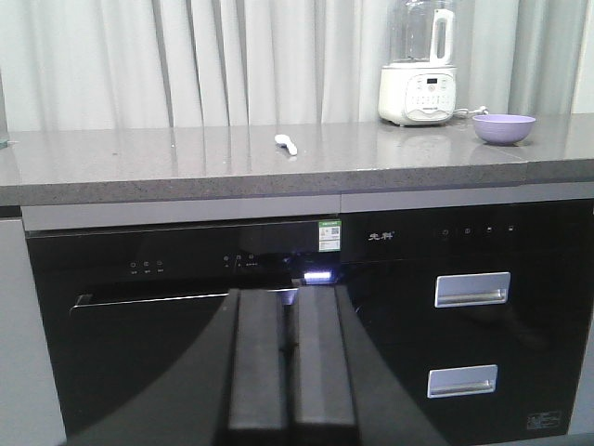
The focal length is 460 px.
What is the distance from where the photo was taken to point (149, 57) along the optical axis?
1.385 m

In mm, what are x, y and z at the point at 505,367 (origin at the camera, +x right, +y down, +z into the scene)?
(511, 376, 1074)

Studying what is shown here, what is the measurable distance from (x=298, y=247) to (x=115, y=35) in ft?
2.992

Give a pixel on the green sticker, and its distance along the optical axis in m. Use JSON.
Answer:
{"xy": [329, 233], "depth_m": 0.919}

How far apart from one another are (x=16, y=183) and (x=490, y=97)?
1385mm

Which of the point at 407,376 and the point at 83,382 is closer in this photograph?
the point at 83,382

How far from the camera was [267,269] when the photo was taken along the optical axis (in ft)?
3.041

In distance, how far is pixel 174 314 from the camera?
92.2 cm

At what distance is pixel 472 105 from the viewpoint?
5.032ft

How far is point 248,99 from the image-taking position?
1.448 meters

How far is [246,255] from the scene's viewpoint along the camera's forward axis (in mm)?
911

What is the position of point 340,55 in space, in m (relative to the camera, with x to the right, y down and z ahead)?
(0.171, -0.465, 1.429)

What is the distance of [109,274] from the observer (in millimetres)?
887

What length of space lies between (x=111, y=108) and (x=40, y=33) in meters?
0.282

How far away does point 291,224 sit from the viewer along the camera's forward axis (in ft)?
2.957

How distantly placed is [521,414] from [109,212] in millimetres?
1062

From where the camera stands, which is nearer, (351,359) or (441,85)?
(351,359)

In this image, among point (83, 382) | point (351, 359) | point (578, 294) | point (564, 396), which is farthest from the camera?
point (564, 396)
